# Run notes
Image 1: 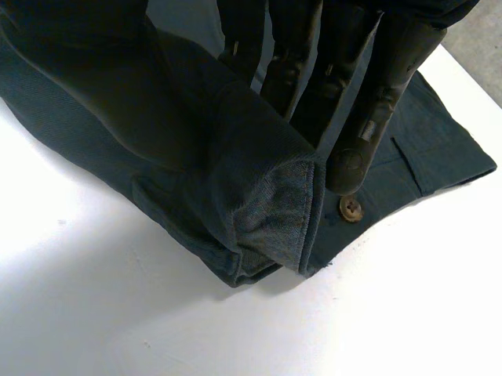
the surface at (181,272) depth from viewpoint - 15.1 centimetres
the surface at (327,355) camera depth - 15.8 centimetres
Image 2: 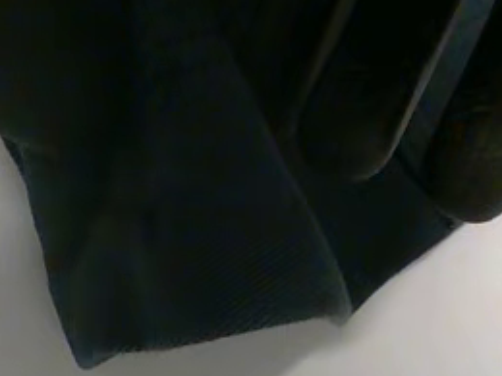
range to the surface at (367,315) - 15.3 centimetres
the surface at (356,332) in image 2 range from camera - 15.0 centimetres
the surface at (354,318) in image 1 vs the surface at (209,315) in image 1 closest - The surface at (209,315) in image 1
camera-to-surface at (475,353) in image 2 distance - 15.8 centimetres
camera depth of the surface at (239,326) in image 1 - 14.8 centimetres
